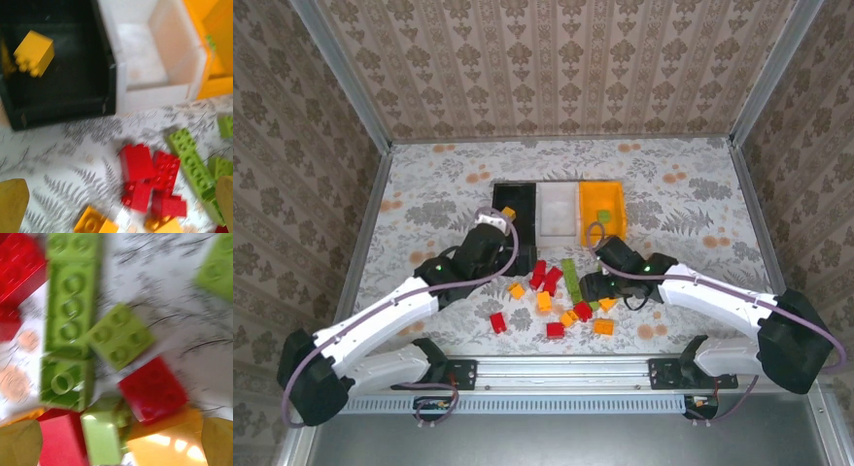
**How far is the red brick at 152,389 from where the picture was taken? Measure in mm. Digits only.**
134

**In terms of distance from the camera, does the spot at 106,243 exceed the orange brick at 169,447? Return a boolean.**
True

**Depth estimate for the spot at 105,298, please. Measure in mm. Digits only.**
155

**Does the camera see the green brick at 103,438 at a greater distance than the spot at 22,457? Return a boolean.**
True

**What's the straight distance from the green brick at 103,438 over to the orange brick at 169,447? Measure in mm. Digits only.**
37

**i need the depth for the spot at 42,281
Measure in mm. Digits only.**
162

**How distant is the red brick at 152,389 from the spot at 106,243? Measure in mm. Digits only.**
103

